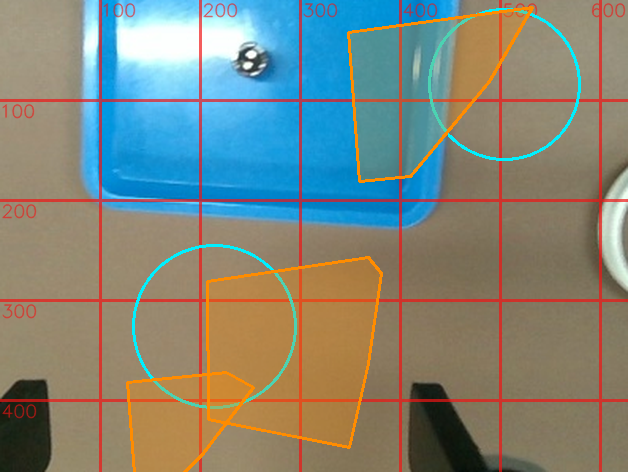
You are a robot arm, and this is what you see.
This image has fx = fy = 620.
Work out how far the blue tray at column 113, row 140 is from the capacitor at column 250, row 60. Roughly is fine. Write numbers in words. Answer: sixteen centimetres
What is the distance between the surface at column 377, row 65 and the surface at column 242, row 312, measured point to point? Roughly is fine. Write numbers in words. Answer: twenty-eight centimetres
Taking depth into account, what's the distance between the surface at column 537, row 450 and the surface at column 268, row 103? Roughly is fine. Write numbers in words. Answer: forty-five centimetres
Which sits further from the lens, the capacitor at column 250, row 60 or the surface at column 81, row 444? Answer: the surface at column 81, row 444
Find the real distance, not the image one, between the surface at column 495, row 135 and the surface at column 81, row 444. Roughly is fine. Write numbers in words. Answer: fifty-three centimetres
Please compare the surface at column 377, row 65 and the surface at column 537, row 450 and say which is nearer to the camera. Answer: the surface at column 377, row 65
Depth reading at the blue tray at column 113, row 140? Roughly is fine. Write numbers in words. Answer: fifty-eight centimetres
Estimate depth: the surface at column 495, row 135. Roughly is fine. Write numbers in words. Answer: fifty-nine centimetres
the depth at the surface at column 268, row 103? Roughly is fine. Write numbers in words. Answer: fifty-eight centimetres
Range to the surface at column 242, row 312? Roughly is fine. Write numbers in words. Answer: sixty-three centimetres
